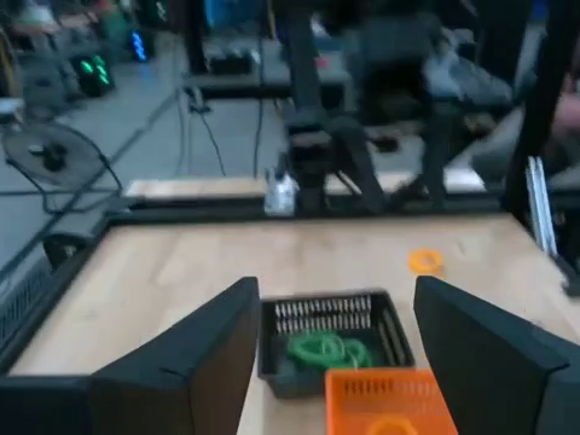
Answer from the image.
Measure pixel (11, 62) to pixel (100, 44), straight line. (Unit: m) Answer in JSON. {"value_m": 1.163}
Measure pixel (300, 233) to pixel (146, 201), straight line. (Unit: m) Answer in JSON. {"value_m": 0.310}
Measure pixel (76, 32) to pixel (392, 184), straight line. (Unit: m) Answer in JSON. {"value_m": 4.830}
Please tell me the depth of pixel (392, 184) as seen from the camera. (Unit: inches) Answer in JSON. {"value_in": 30.9}
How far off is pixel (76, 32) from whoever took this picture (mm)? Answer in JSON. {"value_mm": 4359}
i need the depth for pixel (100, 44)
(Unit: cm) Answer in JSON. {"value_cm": 464.6}
